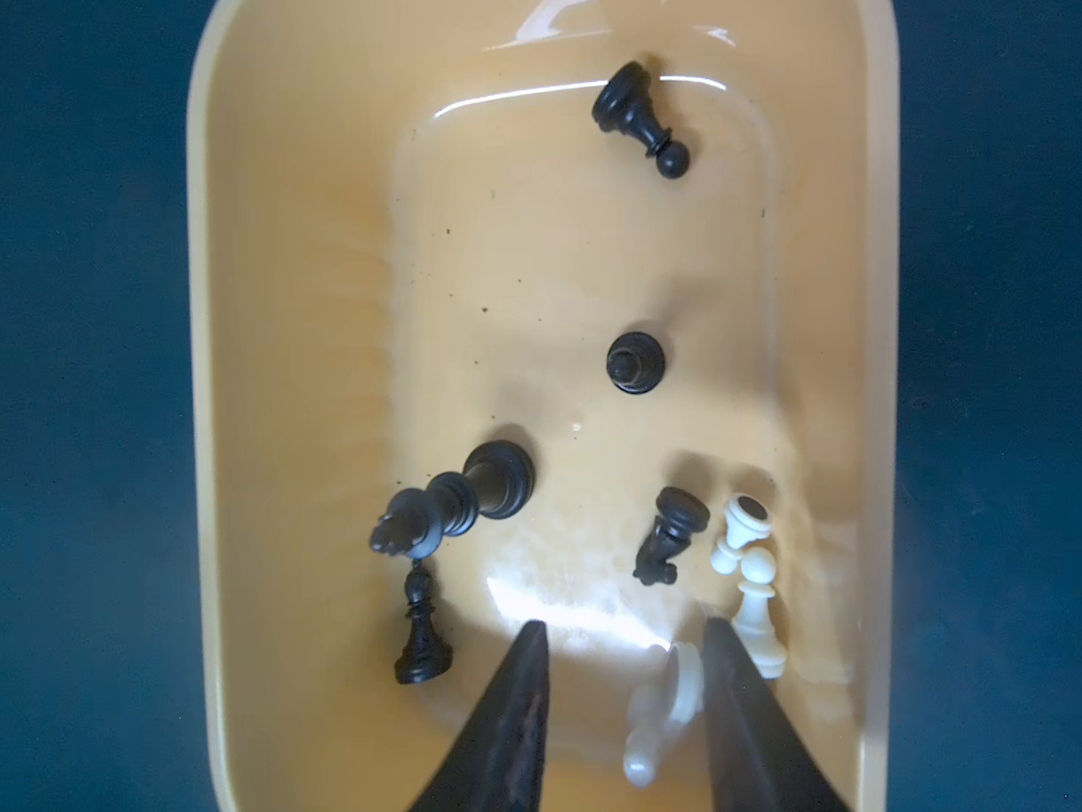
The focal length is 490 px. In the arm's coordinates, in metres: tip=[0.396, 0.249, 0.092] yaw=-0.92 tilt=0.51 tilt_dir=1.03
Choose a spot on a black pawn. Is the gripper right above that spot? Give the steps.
Black pawn: at (623, 109)
Going straight down, the gripper lands at: (651, 543)
Offset right in the image ≈ -0.007 m
Offset up in the image ≈ 0.127 m
Image right, in the arm's axes = (cos(yaw), sin(yaw)) = (cos(-0.92), sin(-0.92)) = (0.606, -0.796)
Image up, in the arm's axes = (-sin(yaw), cos(yaw)) = (0.796, 0.606)
Move = offset right * image right + offset up * image up = -0.007 * (0.606, -0.796) + 0.127 * (0.796, 0.606) = (0.097, 0.083) m
Target = tip + move = (0.396, 0.249) + (0.097, 0.083) = (0.493, 0.332) m
Distance to move = sqrt(0.097^2 + 0.083^2) = 0.128 m
Lined up (within 0.02 m)? 0.128 >= 0.02, so no
